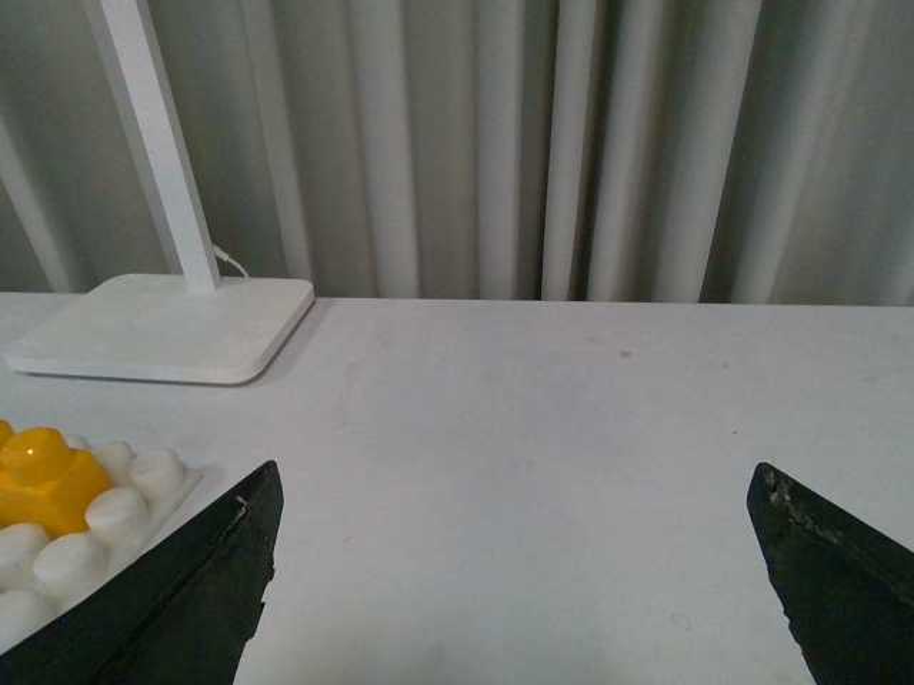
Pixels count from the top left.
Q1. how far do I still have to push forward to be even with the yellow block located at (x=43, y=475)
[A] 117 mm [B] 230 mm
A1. A

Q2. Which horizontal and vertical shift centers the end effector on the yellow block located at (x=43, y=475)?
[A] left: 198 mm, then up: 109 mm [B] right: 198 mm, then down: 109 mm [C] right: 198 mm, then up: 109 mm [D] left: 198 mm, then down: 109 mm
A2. D

